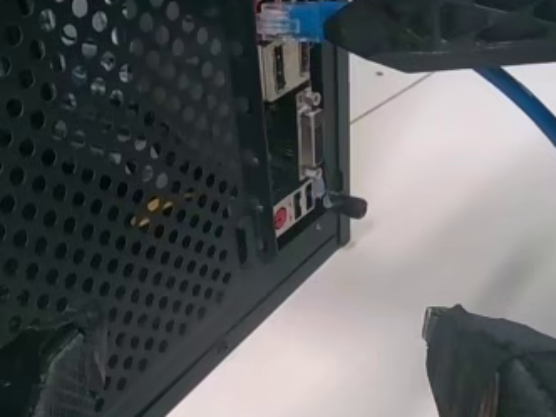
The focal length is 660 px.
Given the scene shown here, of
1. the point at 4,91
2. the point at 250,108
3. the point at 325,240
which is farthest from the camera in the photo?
the point at 325,240

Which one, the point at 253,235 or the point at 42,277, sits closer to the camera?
the point at 42,277

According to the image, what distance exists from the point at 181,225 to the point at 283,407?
7.7 cm

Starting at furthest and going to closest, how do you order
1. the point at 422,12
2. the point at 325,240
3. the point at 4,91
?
the point at 325,240 → the point at 422,12 → the point at 4,91

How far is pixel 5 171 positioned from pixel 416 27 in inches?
4.38

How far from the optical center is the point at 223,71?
211mm

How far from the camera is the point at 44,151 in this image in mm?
164

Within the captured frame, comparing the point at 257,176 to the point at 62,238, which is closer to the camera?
the point at 62,238

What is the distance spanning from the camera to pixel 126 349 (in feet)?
0.667

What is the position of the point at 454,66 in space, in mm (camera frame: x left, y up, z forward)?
(-46, 37, 181)

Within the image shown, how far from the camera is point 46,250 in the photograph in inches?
6.67

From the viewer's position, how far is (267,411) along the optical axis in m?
0.232

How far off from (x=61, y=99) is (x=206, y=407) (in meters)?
0.126

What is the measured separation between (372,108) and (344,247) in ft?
0.445

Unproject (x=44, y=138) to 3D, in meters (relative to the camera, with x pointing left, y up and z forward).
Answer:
(0.058, 0.017, 0.161)

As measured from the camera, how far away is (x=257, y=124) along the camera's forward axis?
23.2cm

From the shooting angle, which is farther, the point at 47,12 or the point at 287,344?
the point at 287,344

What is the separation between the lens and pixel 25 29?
15.0cm

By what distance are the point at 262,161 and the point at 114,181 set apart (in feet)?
0.228

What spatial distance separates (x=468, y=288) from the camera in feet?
0.919

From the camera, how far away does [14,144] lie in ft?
0.505

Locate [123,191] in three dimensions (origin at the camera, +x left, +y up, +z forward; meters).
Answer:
(0.045, 0.005, 0.190)

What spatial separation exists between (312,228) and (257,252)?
40 millimetres
